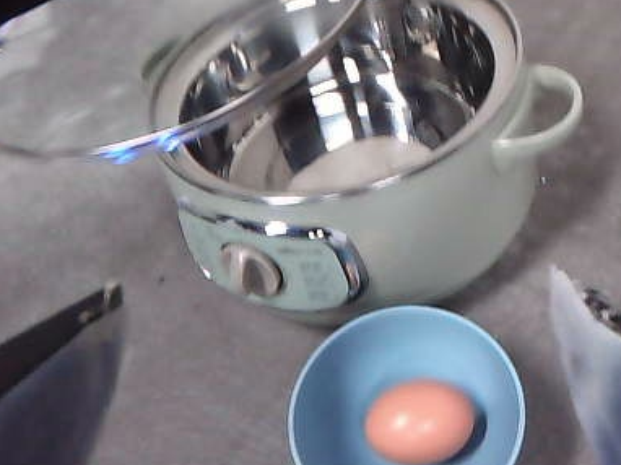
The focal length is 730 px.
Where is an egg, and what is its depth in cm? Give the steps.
Location: (421, 421)
Opposite edges: (364, 422), (475, 422)
Apparent size = 475 - 364 = 111 px
Physical size: about 5.9 cm
Distance from the camera = focal length * physical size / apparent size = 730 * 5.9 / 111 = 38.8 cm
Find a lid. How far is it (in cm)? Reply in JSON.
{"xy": [91, 52], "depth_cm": 43.9}
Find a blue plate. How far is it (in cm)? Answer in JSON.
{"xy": [321, 399], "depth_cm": 40.2}
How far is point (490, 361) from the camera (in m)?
0.39
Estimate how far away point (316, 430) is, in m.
0.39
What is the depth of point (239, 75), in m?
0.50
